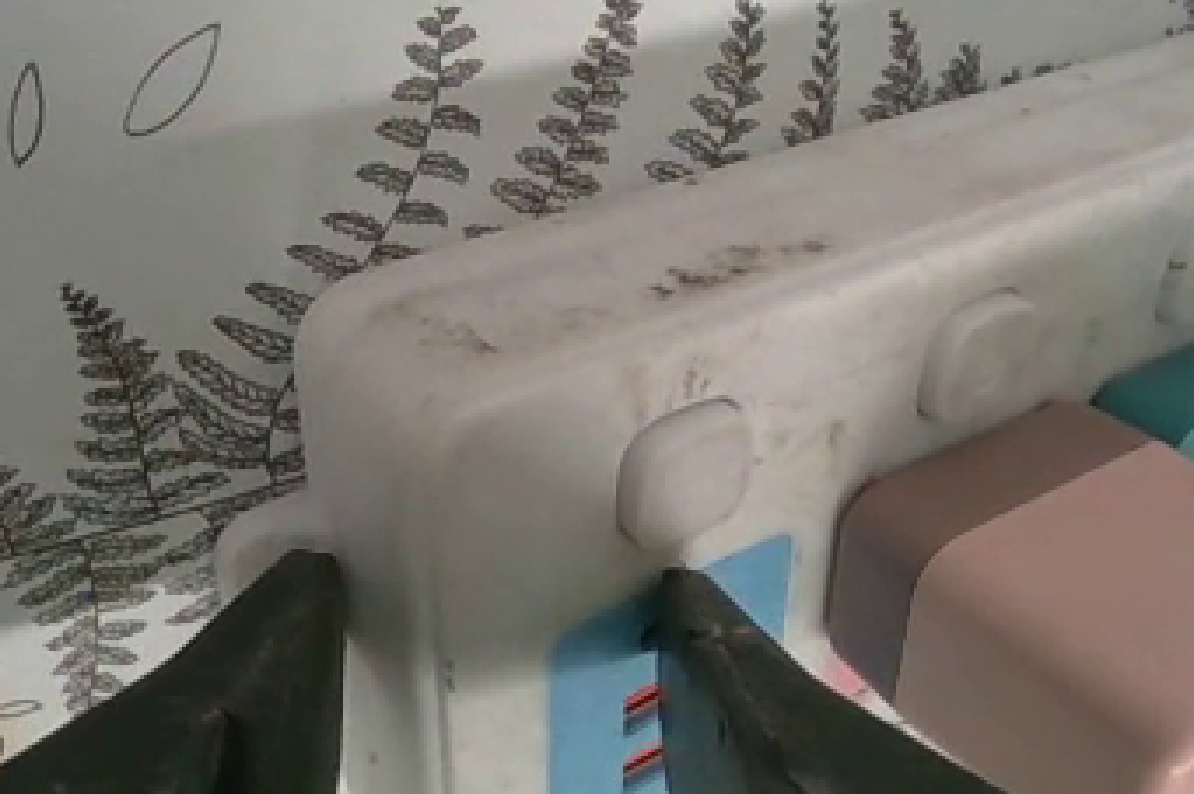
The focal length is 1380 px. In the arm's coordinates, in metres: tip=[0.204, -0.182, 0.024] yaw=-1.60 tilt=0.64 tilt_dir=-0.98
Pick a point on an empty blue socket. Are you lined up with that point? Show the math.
Empty blue socket: pixel (604, 711)
Where the gripper would land if lowered vertically: (495, 588)
Offset right in the picture ~ 0.008 m
Offset up in the picture ~ -0.013 m
Picture right, in the arm's axes = (cos(yaw), sin(yaw)) = (cos(-1.60), sin(-1.60)) = (-0.029, -1.000)
Picture up, in the arm's axes = (-sin(yaw), cos(yaw)) = (1.000, -0.029)
Move = offset right * picture right + offset up * picture up = 0.008 * (-0.029, -1.000) + (-0.013) * (1.000, -0.029) = (-0.013, -0.008) m
New position = tip + move = (0.204, -0.182) + (-0.013, -0.008) = (0.191, -0.190) m
Length of the move = sqrt((-0.013)**2 + (-0.008)**2) = 0.015 m
Lined up (within 0.02 m)? 0.015 < 0.02, so yes
